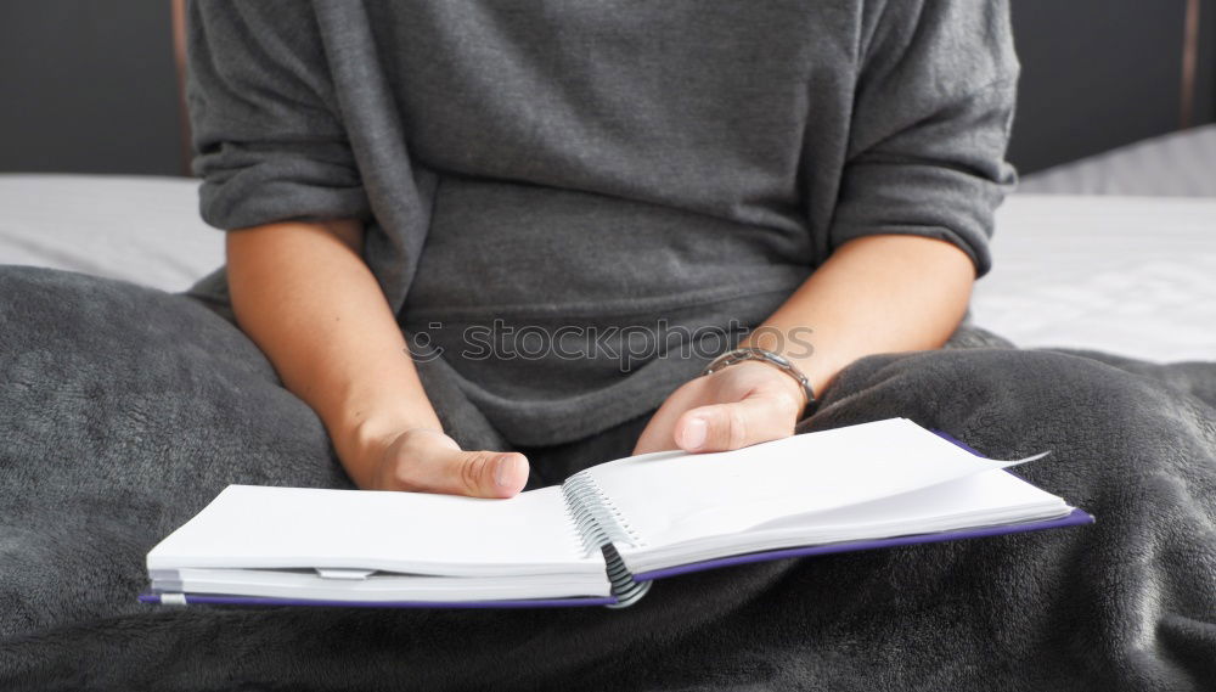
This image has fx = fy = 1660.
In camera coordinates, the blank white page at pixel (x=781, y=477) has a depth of 72.8 cm.
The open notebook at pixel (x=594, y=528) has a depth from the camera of 70.6 cm.
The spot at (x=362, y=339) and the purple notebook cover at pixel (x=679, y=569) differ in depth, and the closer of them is the purple notebook cover at pixel (x=679, y=569).
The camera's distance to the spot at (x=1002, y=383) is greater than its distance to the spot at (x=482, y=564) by 12.5 cm.
